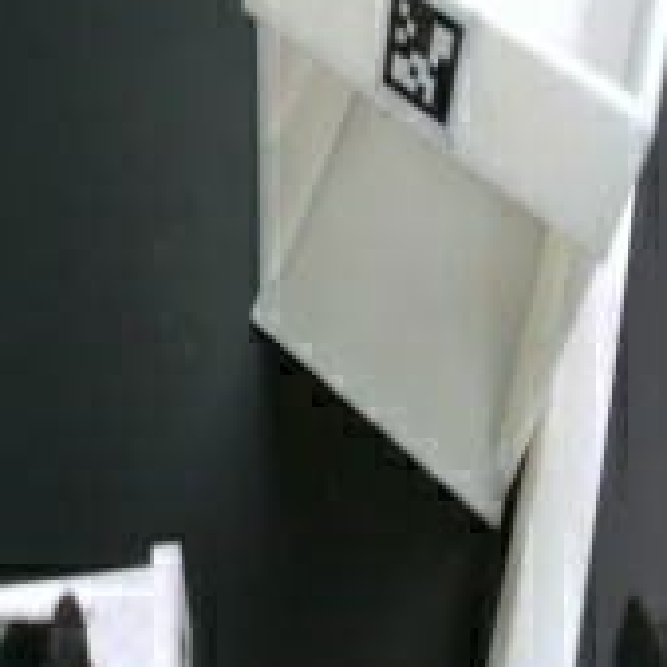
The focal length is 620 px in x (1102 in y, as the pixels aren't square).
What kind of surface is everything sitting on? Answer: A plain, dark grey surface
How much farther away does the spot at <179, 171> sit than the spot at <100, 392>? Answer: Close to 43mm.
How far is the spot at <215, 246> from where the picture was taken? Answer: Around 281mm.
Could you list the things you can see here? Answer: I can see a white open-fronted unit with a black-and-white square marker, a long white strip beside it, part of another white object, and dark tips at the bottom edge.
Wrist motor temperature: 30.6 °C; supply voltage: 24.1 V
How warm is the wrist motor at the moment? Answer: The wrist motor is at 30.6 °C.
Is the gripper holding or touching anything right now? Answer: It doesn't appear to be holding anything, though only dark tips at the bottom corners are visible.
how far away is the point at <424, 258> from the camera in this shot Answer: The camera is 283mm from the point at <424, 258>.
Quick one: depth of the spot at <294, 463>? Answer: Estimated at 248mm.
